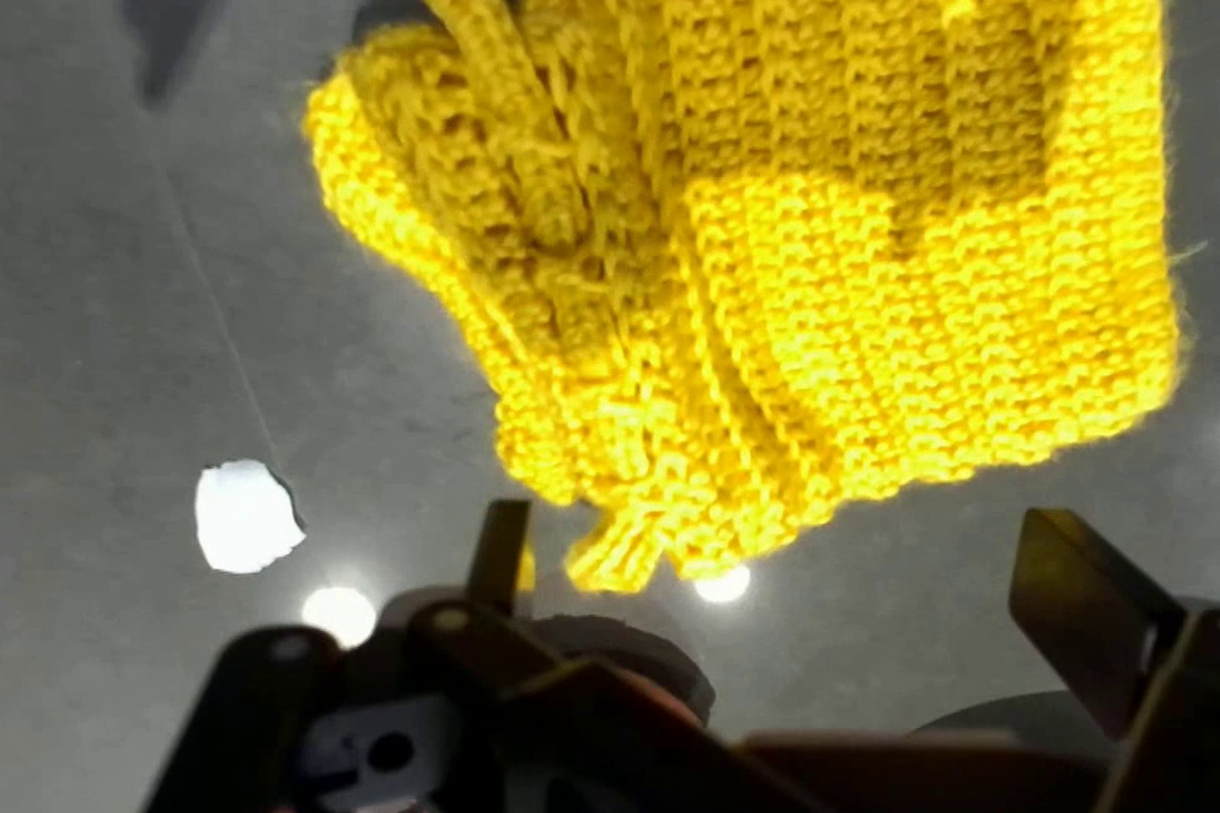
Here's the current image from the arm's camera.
The white scrap at pixel (249, 533) has a width of 3.5 centimetres.
Weighing the white scrap at pixel (249, 533) against the yellow towel at pixel (774, 219) for camera distance, the nearer is the yellow towel.
